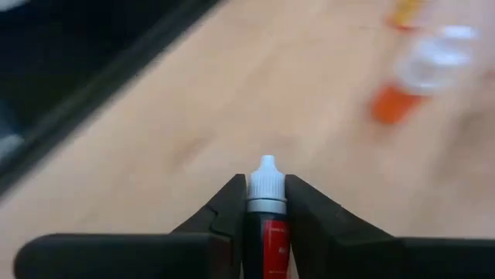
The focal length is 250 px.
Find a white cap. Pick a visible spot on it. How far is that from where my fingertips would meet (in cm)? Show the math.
Where the fingertips would meet: pixel (270, 183), depth ~ 10.9 cm
White cap: pixel (266, 180), depth ~ 9.4 cm
Forward = object depth - fingertip depth = 9.4 - 10.9 = -1.5 cm
Right of the fingertips ~ -0.3 cm
Down from the fingertips ~ -0.4 cm
Total distance = sqrt(forward**2 + right**2 + down**2) = sqrt((-1.5)**2 + (-0.3)**2 + (-0.4)**2) = 1.6 cm
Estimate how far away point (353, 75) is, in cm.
13.3
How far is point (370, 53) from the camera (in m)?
0.138
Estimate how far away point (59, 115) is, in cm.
13.0
